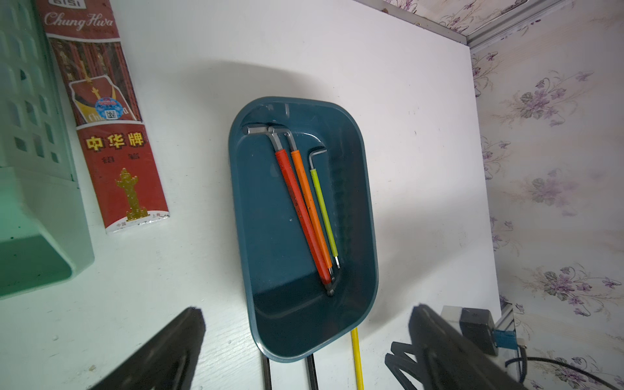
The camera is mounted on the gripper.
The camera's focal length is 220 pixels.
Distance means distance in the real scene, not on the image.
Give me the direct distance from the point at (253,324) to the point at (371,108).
~351 mm
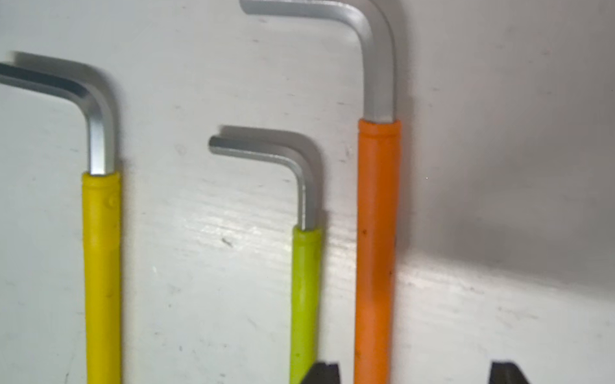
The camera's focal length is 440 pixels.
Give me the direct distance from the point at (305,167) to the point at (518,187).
~60 mm
